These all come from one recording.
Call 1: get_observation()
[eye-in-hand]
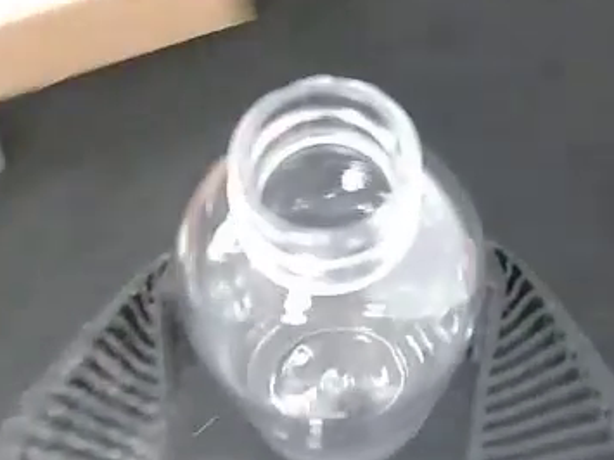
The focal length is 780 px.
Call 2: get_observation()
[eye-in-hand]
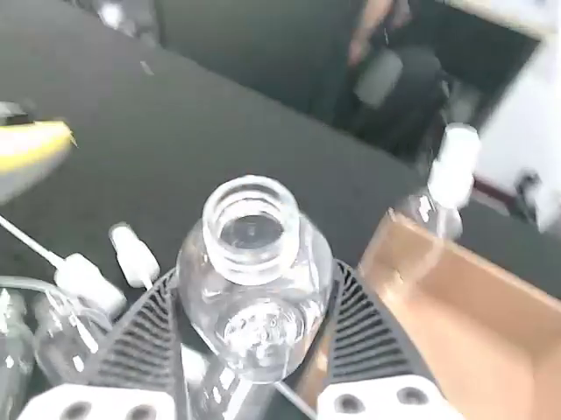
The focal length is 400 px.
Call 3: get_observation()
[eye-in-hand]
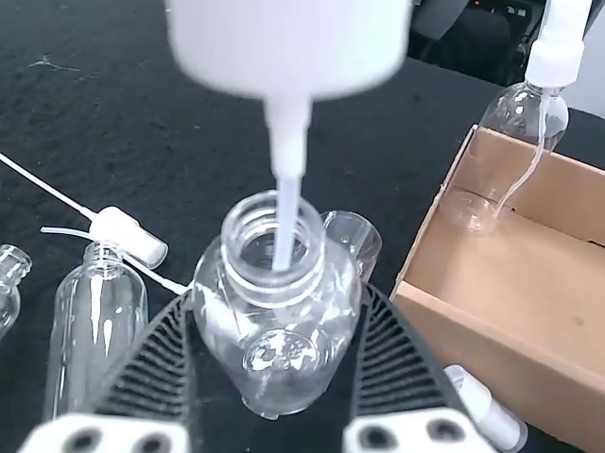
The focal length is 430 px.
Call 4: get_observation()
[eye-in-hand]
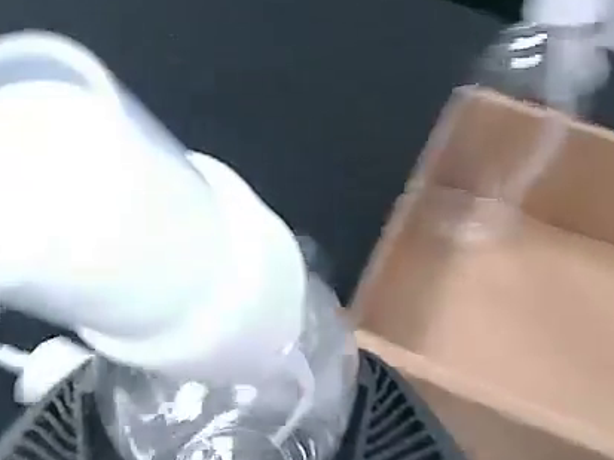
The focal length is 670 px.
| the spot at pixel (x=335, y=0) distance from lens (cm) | 39.8 |
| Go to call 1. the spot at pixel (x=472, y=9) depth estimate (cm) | 21.1 |
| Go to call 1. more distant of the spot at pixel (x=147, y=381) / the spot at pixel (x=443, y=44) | spot at pixel (x=443, y=44) |
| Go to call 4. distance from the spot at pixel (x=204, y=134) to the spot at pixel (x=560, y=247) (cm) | 16.7 |
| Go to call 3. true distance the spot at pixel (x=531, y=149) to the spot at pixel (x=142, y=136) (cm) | 25.3 |
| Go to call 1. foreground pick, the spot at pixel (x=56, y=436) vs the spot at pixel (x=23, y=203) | spot at pixel (x=56, y=436) |
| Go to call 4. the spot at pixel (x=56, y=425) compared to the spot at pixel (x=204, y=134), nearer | spot at pixel (x=56, y=425) |
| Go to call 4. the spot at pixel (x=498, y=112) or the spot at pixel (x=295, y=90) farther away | spot at pixel (x=295, y=90) |
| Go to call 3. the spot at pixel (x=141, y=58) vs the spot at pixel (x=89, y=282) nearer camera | spot at pixel (x=89, y=282) |
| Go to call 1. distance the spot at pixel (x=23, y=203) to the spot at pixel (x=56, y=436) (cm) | 12.8 |
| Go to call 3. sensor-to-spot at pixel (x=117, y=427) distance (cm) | 7.6 |
